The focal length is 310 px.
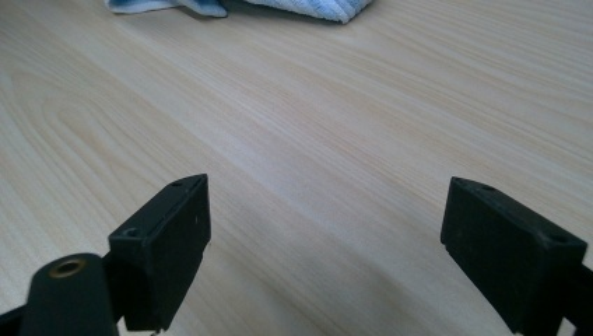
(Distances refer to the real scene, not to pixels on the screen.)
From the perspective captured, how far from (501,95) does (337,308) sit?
15.8 cm

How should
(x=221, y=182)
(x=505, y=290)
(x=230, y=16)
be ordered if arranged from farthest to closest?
1. (x=230, y=16)
2. (x=221, y=182)
3. (x=505, y=290)

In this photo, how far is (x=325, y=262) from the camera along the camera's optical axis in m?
0.128

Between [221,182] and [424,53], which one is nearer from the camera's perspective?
[221,182]

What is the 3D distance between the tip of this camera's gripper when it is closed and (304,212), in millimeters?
32

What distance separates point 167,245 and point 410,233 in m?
0.105

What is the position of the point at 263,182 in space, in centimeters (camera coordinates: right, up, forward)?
(-1.6, -0.7, 14.8)

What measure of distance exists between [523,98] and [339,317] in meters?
0.167

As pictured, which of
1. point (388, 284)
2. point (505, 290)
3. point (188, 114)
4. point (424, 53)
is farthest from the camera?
point (424, 53)

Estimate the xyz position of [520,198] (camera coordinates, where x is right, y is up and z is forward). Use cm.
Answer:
(10.7, -1.4, 14.3)

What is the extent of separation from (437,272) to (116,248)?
0.385 feet

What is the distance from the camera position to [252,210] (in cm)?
14.1

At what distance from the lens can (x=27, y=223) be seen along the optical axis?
138 mm

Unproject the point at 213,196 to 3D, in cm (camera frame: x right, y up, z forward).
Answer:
(-3.9, -1.4, 14.5)

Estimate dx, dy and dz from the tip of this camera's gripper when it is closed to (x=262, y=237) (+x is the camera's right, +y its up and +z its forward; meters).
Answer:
(-0.024, -0.024, 0.021)

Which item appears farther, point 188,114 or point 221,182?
point 188,114

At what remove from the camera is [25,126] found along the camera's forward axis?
0.168 m

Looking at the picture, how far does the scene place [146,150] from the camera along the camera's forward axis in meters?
0.159

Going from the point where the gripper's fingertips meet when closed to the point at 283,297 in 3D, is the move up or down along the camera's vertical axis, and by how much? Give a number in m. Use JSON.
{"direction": "down", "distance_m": 0.045}

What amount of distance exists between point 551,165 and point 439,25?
0.409 feet

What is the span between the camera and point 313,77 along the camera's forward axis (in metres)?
0.189

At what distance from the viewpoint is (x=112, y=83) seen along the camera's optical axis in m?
0.186

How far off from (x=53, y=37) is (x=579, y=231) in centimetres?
32.8

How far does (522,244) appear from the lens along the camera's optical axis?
0.065 meters

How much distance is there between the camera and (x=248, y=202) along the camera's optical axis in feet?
0.469

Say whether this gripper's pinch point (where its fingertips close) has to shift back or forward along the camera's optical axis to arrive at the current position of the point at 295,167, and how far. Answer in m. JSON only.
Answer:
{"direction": "forward", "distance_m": 0.041}
